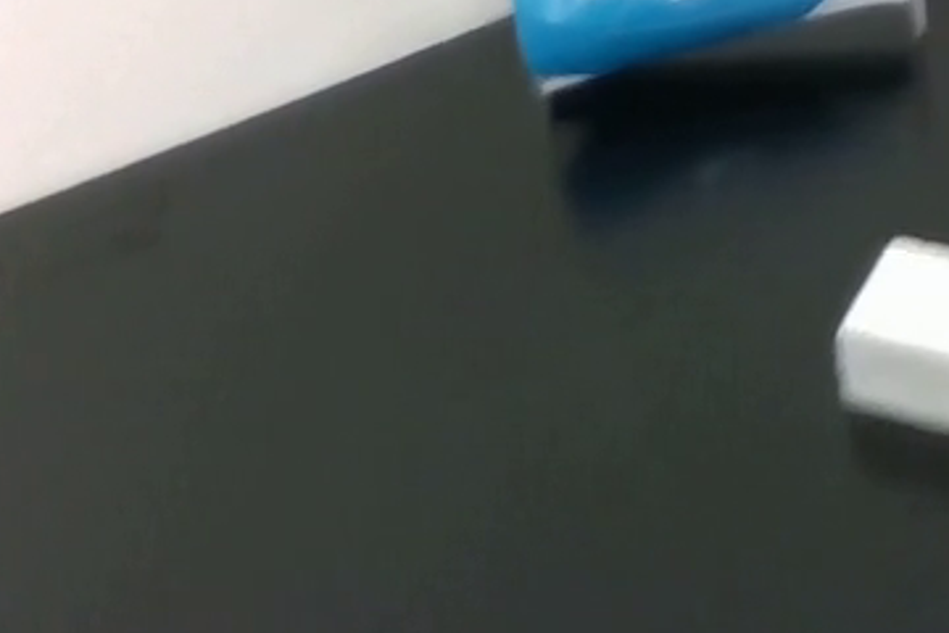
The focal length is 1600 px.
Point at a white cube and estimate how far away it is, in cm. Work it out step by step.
Position in the image: (931, 331)
Opposite edges: (911, 422), (947, 249)
Apparent size = sqrt((947 - 911)^2 + (422 - 249)^2) = 177 px
True size: about 4.6 cm
Depth = focal length * true size / apparent size = 1600 * 4.6 / 177 = 41.6 cm
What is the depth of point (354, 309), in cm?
51.2
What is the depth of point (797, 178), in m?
0.509
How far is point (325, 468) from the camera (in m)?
0.460
